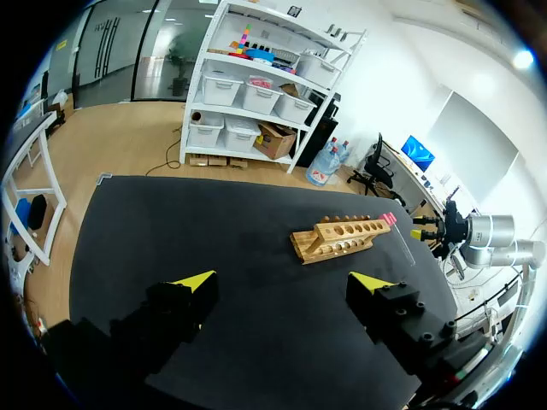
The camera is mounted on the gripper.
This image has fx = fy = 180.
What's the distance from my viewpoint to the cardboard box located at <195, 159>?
I'd estimate 1.48 m.
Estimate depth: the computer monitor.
The depth is 2.15 m.
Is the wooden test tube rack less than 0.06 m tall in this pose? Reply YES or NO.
NO.
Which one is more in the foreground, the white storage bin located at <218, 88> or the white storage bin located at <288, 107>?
Looks like the white storage bin located at <218, 88>.
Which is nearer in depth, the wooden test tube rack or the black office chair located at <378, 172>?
The closer one is the wooden test tube rack.
